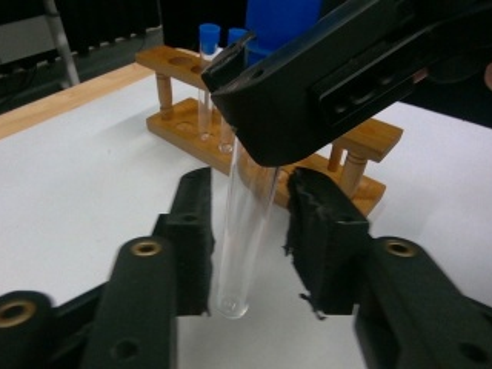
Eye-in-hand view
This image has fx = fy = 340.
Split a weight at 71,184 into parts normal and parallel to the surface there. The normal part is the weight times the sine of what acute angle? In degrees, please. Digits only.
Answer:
90
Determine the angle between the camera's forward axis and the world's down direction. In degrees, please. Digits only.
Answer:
48
